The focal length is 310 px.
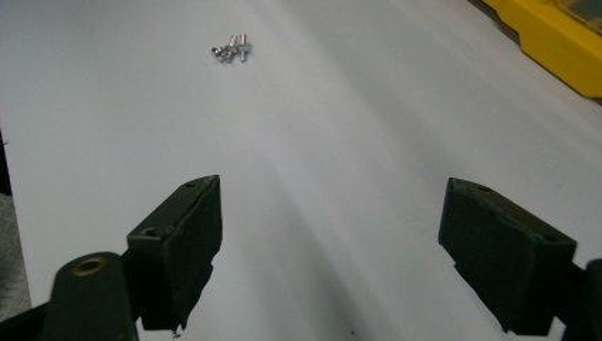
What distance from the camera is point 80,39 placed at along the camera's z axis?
0.242 meters

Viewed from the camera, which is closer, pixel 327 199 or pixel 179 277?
pixel 179 277

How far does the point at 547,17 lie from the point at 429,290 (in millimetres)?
184

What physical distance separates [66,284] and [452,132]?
0.187 m

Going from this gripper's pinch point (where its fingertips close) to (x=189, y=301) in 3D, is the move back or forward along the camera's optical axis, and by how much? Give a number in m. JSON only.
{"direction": "back", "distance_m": 0.040}

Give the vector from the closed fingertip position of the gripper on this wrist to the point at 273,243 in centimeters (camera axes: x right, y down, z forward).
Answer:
(-2.3, 3.1, 4.6)

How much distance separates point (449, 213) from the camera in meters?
0.093

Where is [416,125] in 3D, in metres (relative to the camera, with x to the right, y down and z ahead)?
(0.070, -0.027, 0.185)

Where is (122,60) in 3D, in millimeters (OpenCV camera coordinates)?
(-132, -82, 228)

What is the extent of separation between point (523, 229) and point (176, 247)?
0.249ft

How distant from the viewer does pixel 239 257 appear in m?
0.156

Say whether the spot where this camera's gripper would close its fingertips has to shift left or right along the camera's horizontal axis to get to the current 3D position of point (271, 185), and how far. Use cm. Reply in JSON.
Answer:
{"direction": "left", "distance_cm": 2.5}

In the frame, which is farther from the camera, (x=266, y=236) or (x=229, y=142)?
(x=229, y=142)

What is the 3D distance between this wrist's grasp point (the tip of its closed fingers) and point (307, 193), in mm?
58

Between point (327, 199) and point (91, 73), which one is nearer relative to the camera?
point (327, 199)

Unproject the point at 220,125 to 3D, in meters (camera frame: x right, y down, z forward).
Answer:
(-0.050, -0.028, 0.195)

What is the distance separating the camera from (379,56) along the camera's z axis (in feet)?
0.700

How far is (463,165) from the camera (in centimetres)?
17.2

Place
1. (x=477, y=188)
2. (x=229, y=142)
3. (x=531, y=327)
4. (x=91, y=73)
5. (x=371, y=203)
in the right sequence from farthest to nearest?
(x=91, y=73) → (x=229, y=142) → (x=371, y=203) → (x=477, y=188) → (x=531, y=327)

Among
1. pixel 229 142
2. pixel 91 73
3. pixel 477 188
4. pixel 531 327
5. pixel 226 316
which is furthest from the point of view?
pixel 91 73

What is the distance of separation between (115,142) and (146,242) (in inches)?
6.25

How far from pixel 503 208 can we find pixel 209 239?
0.251ft

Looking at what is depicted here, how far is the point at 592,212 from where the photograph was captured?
156 millimetres

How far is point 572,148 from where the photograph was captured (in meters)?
0.173

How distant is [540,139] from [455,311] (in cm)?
11.3

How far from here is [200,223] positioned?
79 millimetres

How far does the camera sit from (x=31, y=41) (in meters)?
0.243
